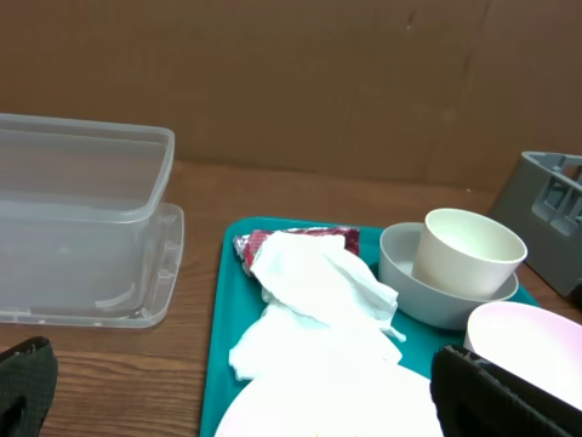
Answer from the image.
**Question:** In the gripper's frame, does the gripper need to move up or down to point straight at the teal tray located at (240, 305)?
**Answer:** down

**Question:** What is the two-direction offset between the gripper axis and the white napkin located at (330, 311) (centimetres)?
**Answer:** right 6.8, down 13.4

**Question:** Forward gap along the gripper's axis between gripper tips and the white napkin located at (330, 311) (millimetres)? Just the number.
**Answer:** 183

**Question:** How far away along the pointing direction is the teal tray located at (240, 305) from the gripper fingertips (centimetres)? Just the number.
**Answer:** 20.7

